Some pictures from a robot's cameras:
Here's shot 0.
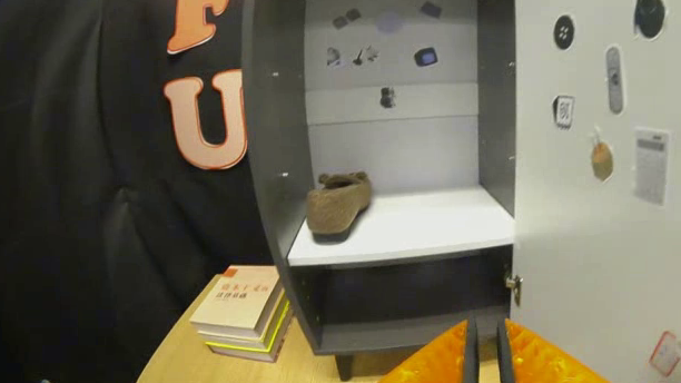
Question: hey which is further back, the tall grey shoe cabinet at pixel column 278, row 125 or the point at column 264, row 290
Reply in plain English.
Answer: Looks like the point at column 264, row 290.

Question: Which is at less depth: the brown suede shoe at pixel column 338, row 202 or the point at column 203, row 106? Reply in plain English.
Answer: That would be the brown suede shoe at pixel column 338, row 202.

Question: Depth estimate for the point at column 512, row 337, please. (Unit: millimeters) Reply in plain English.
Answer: The depth is 117 mm.

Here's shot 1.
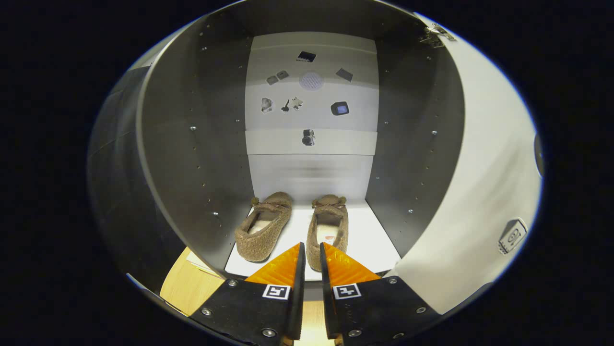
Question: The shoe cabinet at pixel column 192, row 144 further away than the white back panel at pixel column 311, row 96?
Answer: no

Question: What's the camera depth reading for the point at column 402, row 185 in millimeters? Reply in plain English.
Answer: It's 284 mm away.

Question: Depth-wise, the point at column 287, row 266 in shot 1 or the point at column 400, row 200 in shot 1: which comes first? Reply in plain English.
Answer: The point at column 287, row 266 in shot 1 is closer to the camera.

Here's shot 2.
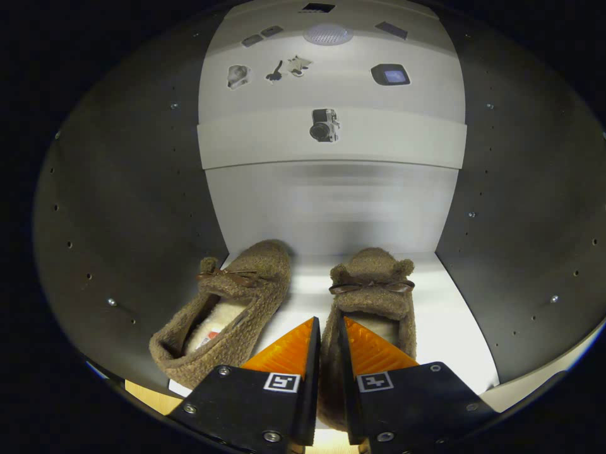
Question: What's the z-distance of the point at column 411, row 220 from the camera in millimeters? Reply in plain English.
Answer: The camera is 270 mm from the point at column 411, row 220.

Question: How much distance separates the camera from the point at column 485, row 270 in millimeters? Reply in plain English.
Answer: It's 163 mm away.

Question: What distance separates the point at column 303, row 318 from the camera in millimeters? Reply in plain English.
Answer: 220 mm from the camera.

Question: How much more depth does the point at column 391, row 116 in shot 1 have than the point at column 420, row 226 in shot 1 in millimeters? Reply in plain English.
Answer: Estimated 92 mm.

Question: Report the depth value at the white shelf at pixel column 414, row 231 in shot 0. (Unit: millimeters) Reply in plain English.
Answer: Looks like 551 mm.

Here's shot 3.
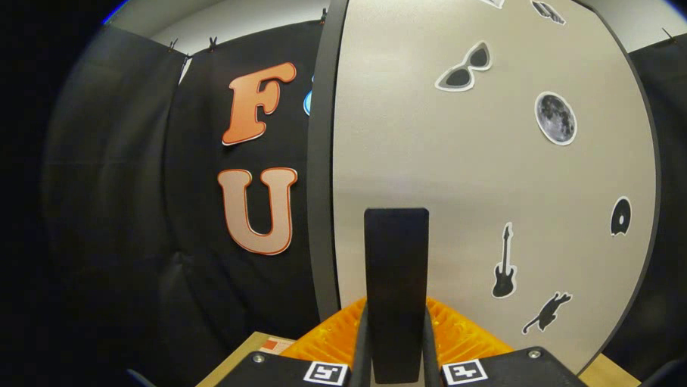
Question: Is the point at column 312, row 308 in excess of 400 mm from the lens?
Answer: yes

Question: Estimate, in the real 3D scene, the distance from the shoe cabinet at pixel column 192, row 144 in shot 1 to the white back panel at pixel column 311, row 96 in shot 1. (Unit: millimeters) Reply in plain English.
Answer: They're about 304 mm apart.

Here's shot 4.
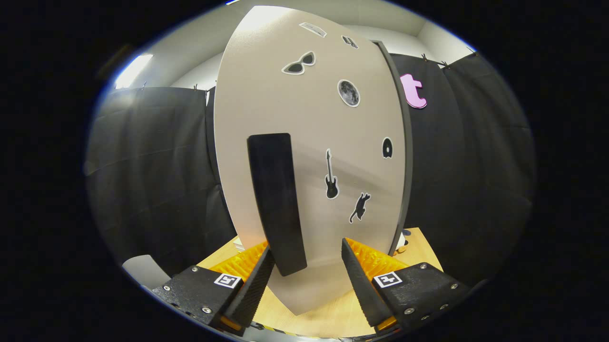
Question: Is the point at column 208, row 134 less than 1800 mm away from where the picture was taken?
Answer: yes

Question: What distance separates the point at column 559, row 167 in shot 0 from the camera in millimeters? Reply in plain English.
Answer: It's 327 mm away.

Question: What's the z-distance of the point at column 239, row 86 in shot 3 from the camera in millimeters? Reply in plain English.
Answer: Around 801 mm.

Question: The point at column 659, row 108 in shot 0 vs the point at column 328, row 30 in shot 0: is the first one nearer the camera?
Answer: yes

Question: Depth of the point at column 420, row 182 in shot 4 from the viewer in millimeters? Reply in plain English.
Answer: Around 695 mm.

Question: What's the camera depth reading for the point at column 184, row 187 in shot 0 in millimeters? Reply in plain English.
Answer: Close to 980 mm.

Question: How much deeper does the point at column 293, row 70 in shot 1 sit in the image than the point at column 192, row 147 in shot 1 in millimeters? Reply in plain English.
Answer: The gap is 133 mm.

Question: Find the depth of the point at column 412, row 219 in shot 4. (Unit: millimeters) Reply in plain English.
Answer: Its depth is about 748 mm.

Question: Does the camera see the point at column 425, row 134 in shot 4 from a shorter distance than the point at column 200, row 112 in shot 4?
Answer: yes

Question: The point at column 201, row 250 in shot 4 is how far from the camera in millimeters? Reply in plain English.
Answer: 889 mm from the camera.

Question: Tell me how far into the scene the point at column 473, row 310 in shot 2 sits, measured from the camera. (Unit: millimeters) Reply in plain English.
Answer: Around 172 mm.

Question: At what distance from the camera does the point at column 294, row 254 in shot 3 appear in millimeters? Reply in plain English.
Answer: Around 771 mm.

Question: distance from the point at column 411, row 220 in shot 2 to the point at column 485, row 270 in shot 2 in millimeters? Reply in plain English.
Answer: My estimate is 137 mm.

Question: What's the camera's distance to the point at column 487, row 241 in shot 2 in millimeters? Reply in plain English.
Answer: Somewhere near 164 mm.

